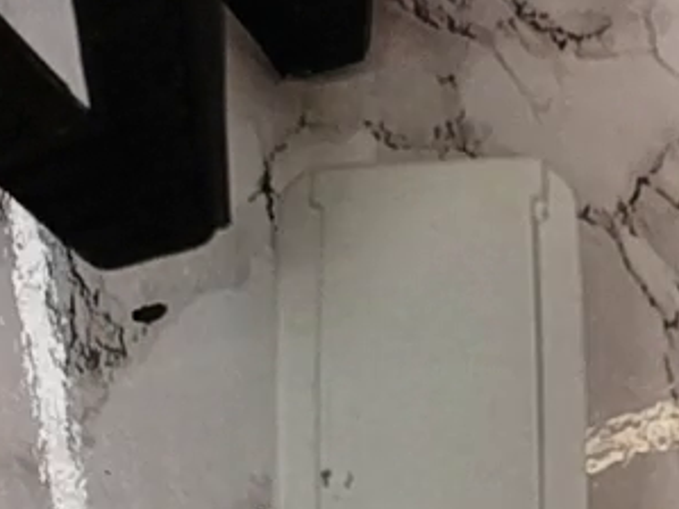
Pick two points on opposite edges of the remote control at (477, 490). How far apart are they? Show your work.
Physical span ≈ 3.4 cm
Opposite edges: (275, 490), (587, 490)
Span in pixels = 587 - 275 = 312 px
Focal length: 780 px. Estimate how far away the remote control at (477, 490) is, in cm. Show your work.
Distance = focal length × physical span / span in pixels = 780 × 3.4 / 312 = 8.5 cm
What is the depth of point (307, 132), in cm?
13.3
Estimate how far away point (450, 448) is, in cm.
8.2
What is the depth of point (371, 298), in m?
0.09
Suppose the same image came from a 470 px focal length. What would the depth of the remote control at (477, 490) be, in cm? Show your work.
Distance = focal length × physical span / span in pixels = 470 × 3.4 / 312 = 5.1 cm
